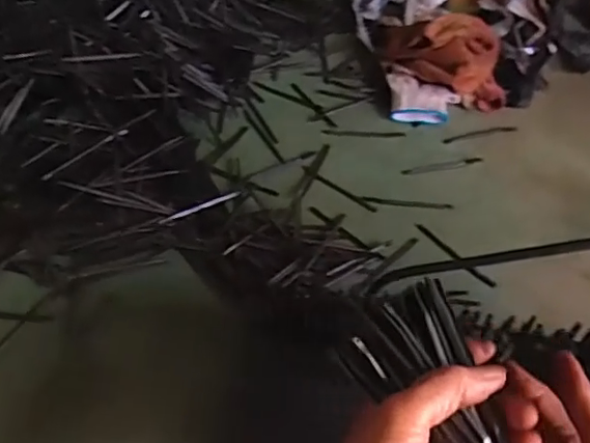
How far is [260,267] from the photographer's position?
1.924 feet

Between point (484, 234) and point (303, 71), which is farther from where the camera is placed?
point (303, 71)

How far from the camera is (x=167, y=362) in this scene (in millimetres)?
532

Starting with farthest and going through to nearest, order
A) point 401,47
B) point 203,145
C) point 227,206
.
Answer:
point 401,47 > point 203,145 > point 227,206

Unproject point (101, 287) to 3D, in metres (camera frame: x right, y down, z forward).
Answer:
(-0.194, 0.066, 0.580)

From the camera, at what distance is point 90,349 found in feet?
1.78

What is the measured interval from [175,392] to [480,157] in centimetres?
46.9

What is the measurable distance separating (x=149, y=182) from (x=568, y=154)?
522mm

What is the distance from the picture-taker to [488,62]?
0.78 metres

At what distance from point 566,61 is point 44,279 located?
764mm

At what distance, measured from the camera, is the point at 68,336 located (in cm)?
54.9

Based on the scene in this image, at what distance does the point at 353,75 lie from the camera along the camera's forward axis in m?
0.82

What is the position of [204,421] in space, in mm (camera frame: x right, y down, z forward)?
(-77, 171, 499)

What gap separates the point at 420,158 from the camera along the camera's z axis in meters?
0.73

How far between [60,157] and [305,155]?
0.29 m

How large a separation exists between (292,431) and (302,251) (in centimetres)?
19.0

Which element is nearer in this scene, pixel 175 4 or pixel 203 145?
pixel 203 145

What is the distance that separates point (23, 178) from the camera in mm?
647

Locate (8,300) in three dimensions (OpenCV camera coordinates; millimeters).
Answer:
(-280, 77, 566)

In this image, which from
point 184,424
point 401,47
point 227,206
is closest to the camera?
point 184,424

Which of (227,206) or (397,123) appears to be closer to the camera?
(227,206)

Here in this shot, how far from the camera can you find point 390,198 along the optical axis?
0.69 m

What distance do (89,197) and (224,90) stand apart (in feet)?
0.78
